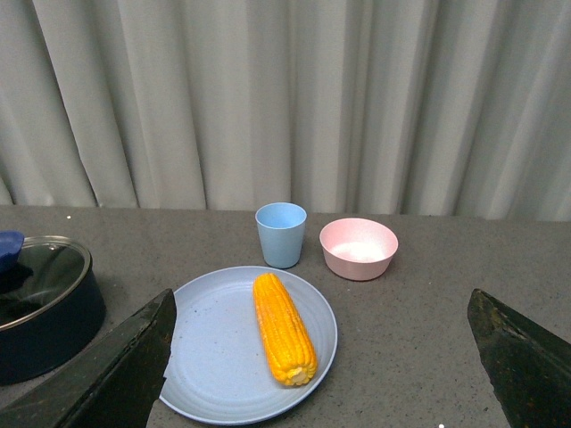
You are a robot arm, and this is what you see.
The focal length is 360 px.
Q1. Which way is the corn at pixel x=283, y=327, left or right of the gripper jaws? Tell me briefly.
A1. Left, as far as I can tell.

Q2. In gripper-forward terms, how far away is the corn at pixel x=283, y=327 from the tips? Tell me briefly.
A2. About 203 millimetres.

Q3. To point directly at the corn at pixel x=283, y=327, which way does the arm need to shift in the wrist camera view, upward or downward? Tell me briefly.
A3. Direction: down.

